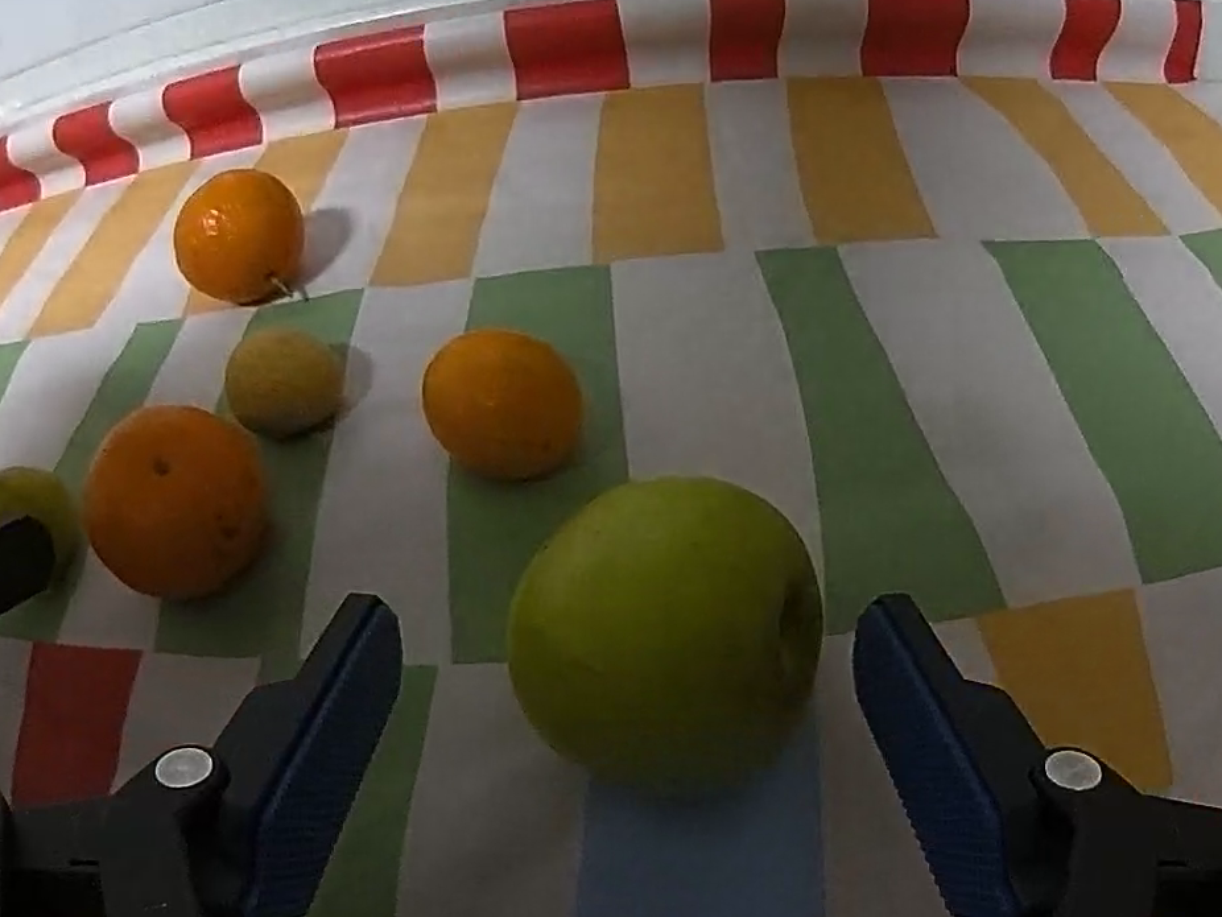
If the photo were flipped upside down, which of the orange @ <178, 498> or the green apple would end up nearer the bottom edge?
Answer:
the orange
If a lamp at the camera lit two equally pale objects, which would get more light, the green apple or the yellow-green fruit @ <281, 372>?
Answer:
the green apple
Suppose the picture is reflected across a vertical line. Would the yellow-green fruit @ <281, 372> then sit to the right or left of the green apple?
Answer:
right
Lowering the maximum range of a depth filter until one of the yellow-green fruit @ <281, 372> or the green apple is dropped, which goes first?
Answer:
the yellow-green fruit
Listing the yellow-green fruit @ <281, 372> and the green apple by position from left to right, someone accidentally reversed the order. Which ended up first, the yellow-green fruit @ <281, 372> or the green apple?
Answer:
the green apple
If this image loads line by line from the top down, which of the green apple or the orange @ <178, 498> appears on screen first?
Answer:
the orange
